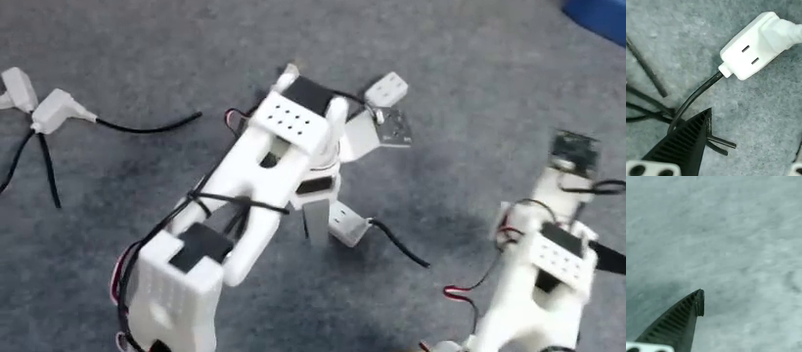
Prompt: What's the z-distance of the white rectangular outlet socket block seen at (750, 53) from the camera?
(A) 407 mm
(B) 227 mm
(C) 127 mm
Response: (C) 127 mm

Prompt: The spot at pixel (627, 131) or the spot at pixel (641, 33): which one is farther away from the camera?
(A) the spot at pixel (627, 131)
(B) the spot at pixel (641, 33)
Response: (A) the spot at pixel (627, 131)

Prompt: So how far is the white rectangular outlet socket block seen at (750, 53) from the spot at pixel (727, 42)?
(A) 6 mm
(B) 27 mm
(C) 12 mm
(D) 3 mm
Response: (B) 27 mm

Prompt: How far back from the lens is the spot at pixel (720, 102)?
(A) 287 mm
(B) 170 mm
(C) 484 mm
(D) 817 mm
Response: (B) 170 mm

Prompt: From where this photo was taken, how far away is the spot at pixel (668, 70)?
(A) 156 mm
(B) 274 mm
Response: (A) 156 mm

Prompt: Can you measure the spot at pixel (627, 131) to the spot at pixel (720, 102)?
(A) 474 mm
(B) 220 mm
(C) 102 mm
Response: (C) 102 mm

